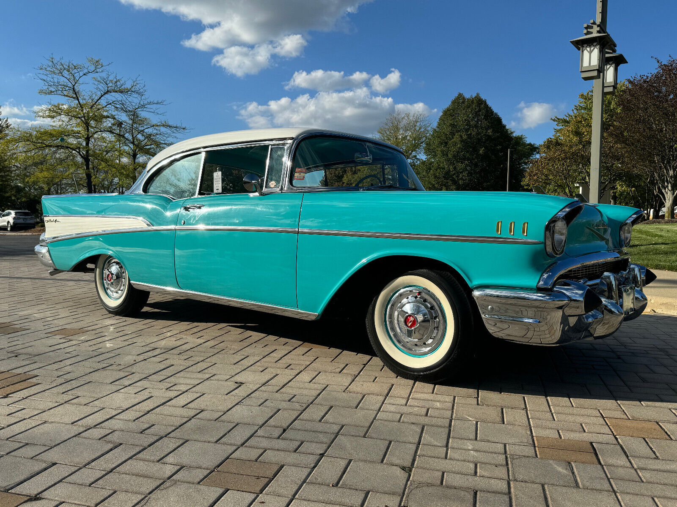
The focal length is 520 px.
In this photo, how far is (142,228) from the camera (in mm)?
4699

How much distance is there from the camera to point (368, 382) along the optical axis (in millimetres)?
3354

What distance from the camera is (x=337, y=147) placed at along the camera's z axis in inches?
166

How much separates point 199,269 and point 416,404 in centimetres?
215

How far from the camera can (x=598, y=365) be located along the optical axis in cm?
377

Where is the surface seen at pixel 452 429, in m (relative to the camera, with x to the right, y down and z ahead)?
(0.58, 0.90, 2.64)

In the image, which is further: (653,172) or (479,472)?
(653,172)

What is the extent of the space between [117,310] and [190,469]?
11.5 ft

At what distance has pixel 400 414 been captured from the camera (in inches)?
112

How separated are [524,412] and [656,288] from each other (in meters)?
4.85

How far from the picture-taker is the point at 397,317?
3344 mm

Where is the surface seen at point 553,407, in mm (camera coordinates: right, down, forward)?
(1227, 880, 2957)

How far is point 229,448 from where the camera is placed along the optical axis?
7.93 ft

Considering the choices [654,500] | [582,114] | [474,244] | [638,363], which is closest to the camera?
[654,500]

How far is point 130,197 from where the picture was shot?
16.1 feet

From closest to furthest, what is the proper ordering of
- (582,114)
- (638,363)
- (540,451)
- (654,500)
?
(654,500), (540,451), (638,363), (582,114)

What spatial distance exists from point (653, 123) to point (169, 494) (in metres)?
28.8

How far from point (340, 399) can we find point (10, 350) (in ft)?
9.14

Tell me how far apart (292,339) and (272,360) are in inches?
23.2

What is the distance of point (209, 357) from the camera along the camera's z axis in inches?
154

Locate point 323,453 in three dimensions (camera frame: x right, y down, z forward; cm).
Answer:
(-7, 92, 237)

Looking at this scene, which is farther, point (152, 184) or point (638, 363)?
point (152, 184)

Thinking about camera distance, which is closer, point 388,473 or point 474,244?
point 388,473
